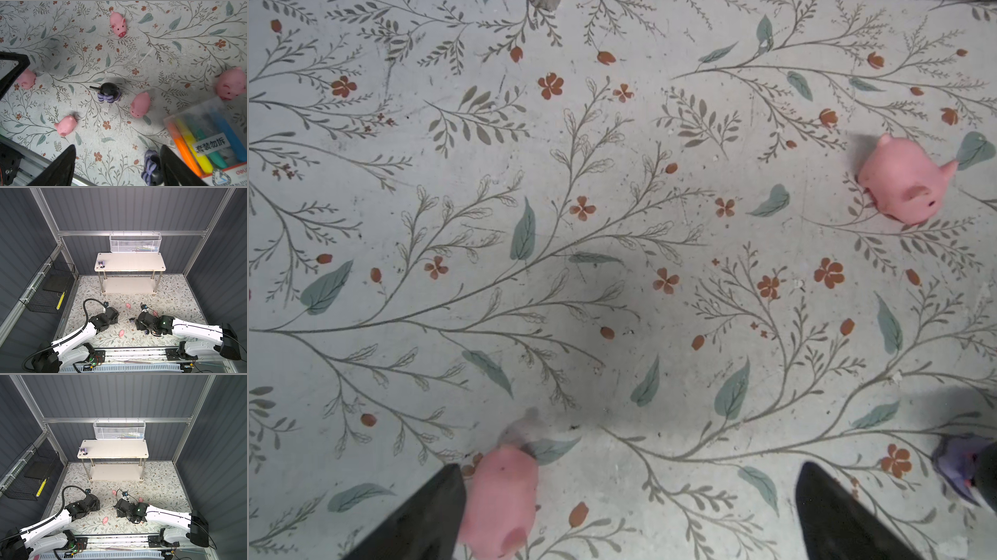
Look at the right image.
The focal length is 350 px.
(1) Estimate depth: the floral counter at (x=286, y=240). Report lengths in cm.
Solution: 20.4 centimetres
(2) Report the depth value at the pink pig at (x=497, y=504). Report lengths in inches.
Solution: 6.1 inches
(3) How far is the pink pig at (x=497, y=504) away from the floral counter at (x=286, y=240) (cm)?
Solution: 18.3 centimetres
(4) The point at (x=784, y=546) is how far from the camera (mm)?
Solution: 172 millimetres
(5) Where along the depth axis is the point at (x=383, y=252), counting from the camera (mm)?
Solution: 202 millimetres
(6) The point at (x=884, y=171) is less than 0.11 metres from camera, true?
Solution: nope
